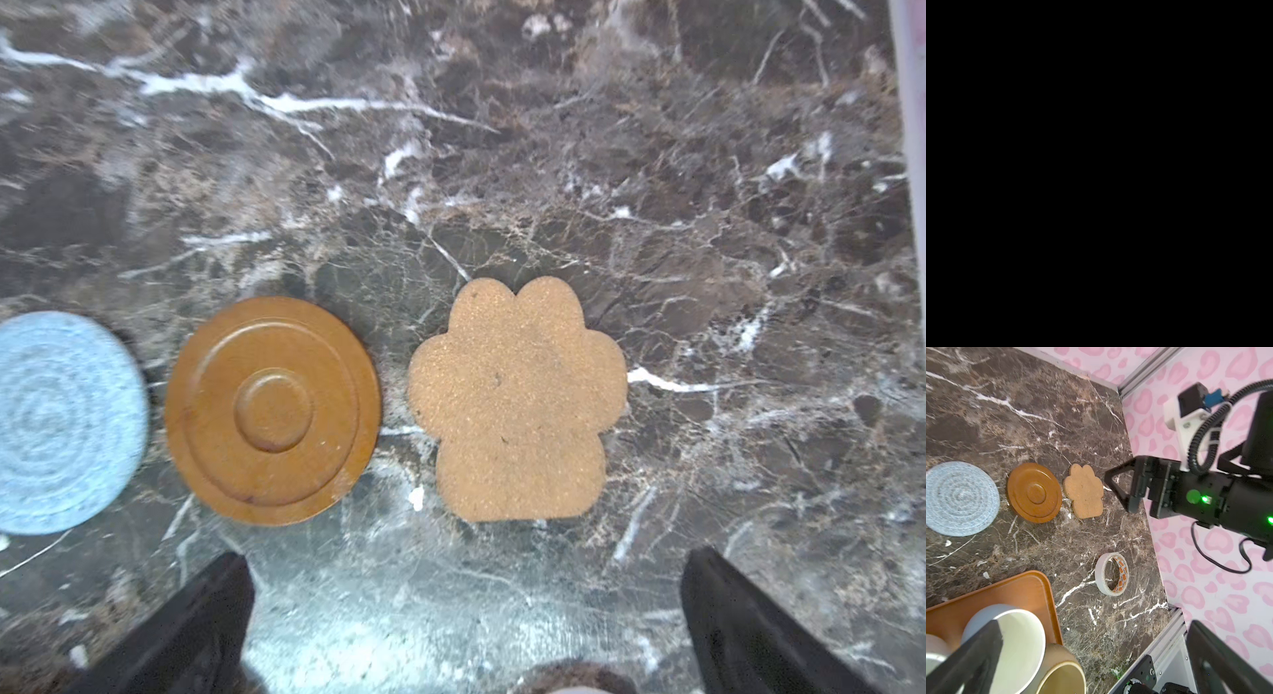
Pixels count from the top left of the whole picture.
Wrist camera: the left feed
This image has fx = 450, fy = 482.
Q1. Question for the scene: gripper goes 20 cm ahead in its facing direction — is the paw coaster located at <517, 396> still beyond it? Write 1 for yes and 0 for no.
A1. 0

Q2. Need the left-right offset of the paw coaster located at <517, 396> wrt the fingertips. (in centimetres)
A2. Compared with the fingertips, the paw coaster located at <517, 396> sits off to the side by 3.1 cm to the right.

